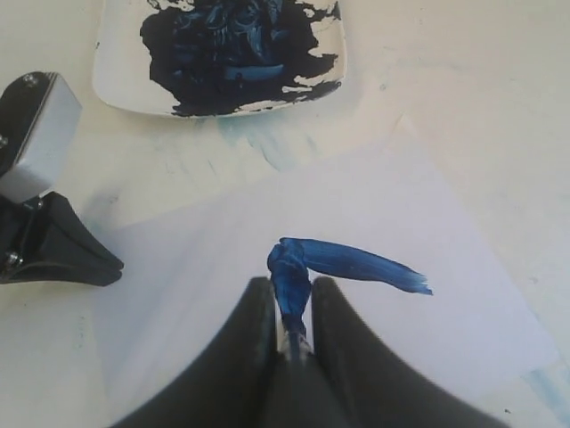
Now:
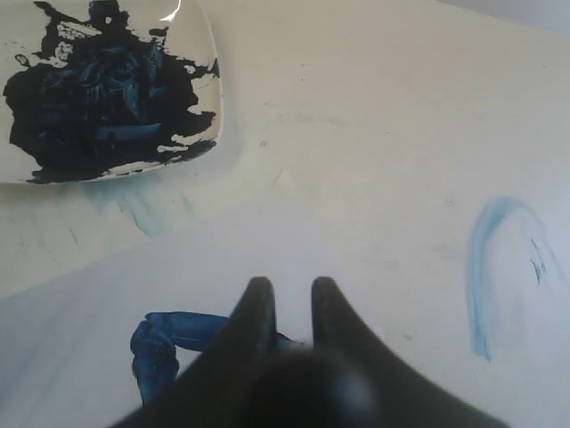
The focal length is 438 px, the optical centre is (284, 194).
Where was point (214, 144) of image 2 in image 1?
[339, 84]
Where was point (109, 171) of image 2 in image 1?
[240, 108]
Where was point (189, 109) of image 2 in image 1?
[309, 51]
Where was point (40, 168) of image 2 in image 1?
[178, 103]
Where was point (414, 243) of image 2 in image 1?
[542, 191]
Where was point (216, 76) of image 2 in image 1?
[337, 18]
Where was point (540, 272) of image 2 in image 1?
out of view
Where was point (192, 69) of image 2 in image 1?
[311, 13]
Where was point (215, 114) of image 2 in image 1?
[337, 56]
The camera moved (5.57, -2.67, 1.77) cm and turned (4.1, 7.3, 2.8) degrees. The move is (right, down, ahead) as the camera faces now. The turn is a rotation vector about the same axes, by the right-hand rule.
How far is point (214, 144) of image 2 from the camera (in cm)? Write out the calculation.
Same point in image 1: (339, 84)
Lens distortion: small
With the camera's turn undone = (339, 84) rotated by (-4.1, -7.3, -2.8) degrees = (278, 116)
Shift in x = 278 - 214 = 64 px
Pixels from centre = 278 - 284 = -6 px
Depth = (focal length · move right - pixels from centre · move ahead) / shift = (438 · 5.57 - (-6) · 1.77) / 64 = (2439.66 - (-10.62)) / 64 = 2450.28 / 64 = 38.3 cm
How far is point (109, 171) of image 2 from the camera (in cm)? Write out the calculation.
Same point in image 1: (240, 108)
Lens distortion: small
With the camera's turn undone = (240, 108) rotated by (-4.1, -7.3, -2.8) degrees = (180, 142)
Shift in x = 180 - 109 = 71 px
Pixels from centre = 180 - 284 = -104 px
Depth = (focal length · move right - pixels from centre · move ahead) / shift = (438 · 5.57 - (-104) · 1.77) / 71 = (2439.66 - (-184.08)) / 71 = 2623.74 / 71 = 37.0 cm
